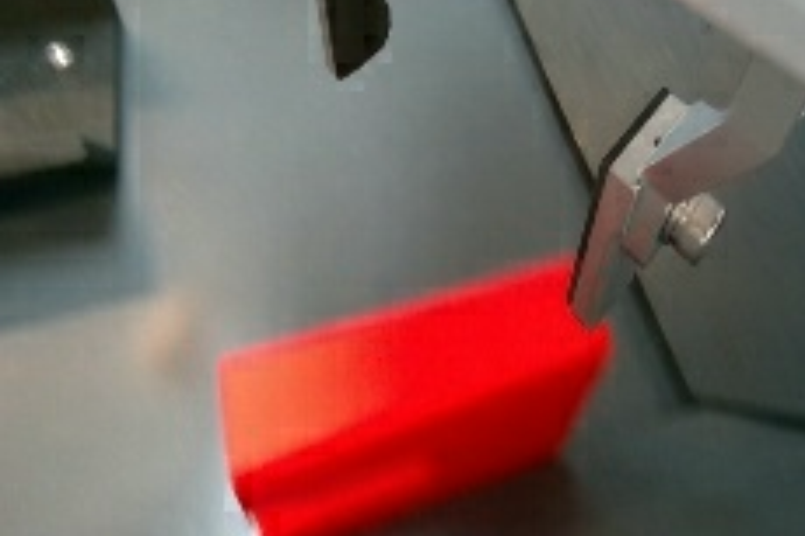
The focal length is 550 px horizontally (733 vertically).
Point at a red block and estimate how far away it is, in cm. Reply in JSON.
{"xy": [355, 425], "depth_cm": 13.2}
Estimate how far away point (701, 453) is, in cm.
17.7
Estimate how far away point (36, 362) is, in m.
0.20
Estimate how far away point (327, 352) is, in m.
0.14
